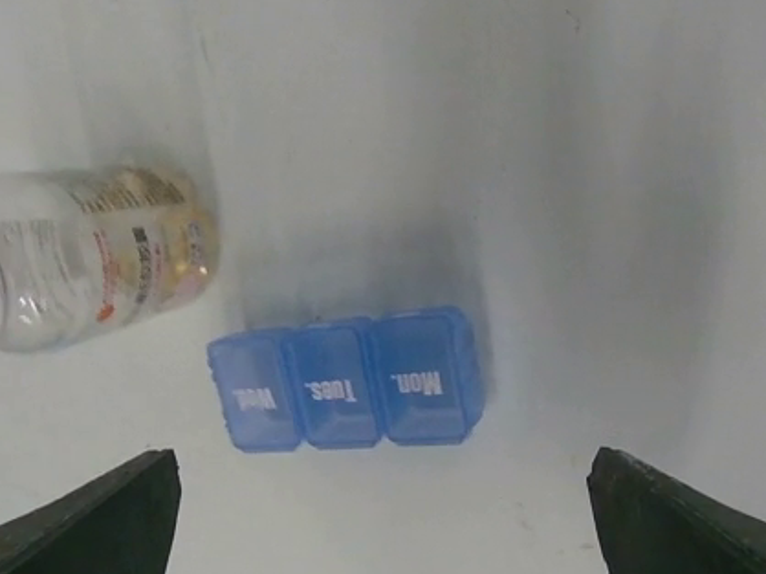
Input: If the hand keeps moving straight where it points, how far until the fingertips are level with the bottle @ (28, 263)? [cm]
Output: About 6.0 cm, forward only.
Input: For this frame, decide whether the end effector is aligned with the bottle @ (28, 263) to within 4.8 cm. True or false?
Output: False
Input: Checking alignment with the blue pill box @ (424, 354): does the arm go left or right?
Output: Right!
